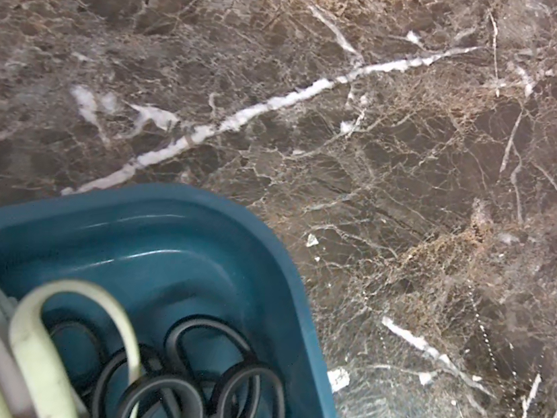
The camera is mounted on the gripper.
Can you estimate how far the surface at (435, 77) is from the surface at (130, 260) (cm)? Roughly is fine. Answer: 19 cm.
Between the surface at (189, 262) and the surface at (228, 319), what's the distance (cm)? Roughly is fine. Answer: 3 cm.
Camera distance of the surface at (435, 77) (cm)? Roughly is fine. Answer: 27 cm.
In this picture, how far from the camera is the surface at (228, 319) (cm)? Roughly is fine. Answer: 22 cm.
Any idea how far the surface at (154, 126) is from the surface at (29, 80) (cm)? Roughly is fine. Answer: 5 cm.
